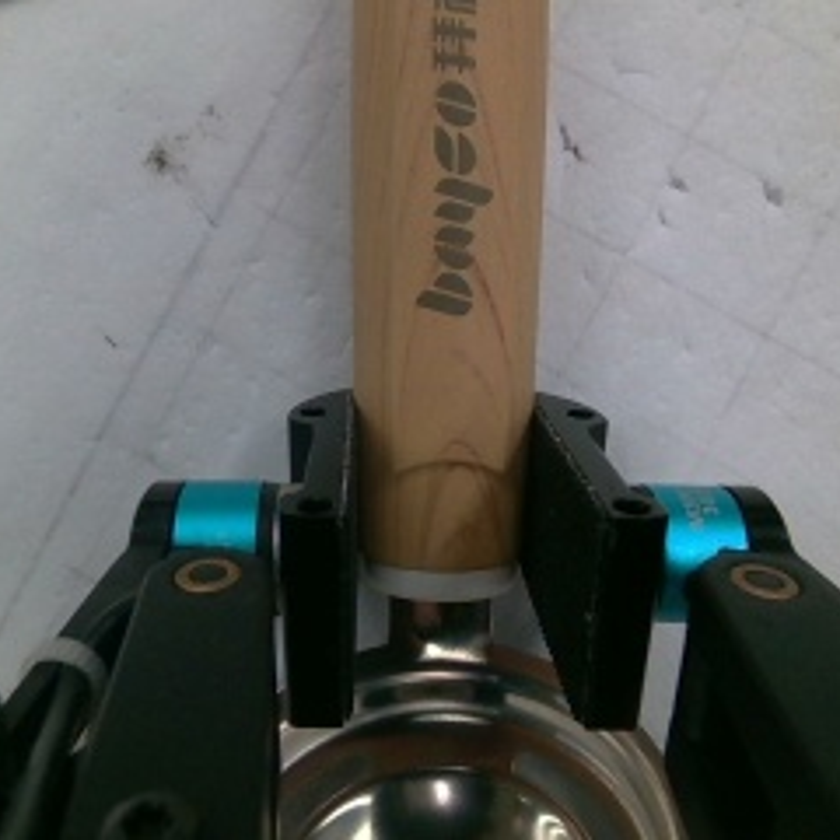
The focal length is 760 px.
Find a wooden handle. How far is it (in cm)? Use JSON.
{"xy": [446, 54], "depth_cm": 7.6}
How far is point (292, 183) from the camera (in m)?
0.112
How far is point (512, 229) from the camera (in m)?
0.079
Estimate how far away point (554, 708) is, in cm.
9.1
